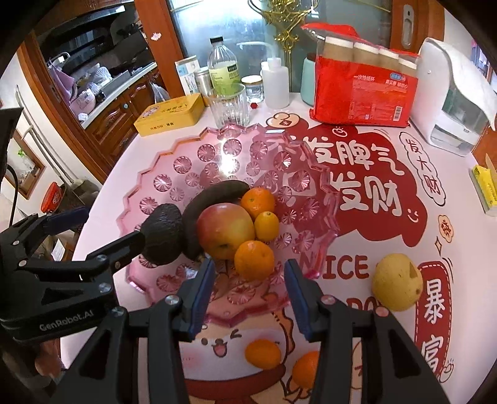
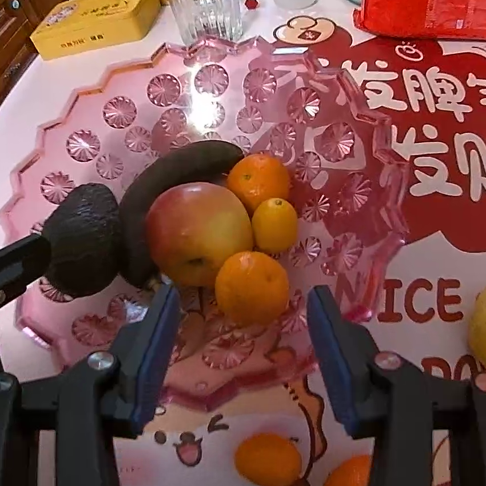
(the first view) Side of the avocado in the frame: left.
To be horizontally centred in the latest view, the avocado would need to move right.
